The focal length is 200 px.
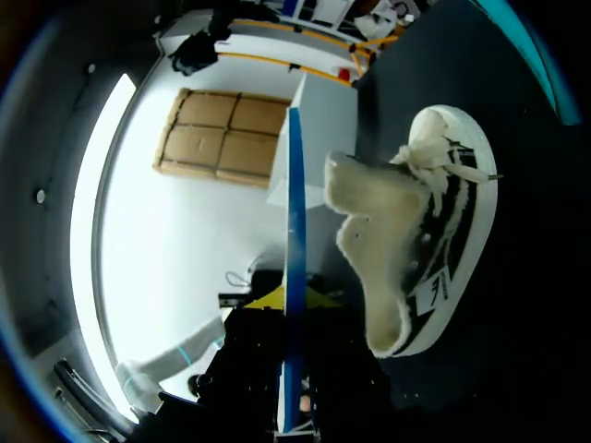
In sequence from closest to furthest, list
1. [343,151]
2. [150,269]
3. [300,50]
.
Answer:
[343,151], [150,269], [300,50]

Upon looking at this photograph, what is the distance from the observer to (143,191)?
134.4 cm

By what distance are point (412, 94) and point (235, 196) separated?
4.815 feet

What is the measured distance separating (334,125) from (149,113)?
6.701ft

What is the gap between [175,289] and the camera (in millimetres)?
1379

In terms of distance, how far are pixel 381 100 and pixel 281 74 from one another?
186.5 cm

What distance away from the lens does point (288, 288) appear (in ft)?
0.256

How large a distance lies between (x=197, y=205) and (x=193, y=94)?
40.60 inches

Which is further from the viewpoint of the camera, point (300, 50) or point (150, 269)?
point (300, 50)

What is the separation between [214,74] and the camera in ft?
4.966

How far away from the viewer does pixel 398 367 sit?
159mm

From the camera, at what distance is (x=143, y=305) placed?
4.192ft

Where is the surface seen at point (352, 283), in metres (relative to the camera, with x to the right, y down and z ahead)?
(0.101, 0.115, 0.322)

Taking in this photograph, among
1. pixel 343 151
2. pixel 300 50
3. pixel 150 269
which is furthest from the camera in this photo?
pixel 300 50

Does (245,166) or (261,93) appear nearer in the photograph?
(245,166)

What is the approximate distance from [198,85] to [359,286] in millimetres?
2186

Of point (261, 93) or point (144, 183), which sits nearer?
point (144, 183)

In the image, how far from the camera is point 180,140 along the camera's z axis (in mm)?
1311

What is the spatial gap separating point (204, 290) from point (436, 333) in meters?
1.663

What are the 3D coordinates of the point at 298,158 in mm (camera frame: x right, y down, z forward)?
(2, -31, 98)

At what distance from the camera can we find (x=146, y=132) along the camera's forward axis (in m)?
1.351

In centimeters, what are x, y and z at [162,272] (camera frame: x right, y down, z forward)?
(-113.4, 46.4, 136.0)

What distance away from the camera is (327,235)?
1.550 feet
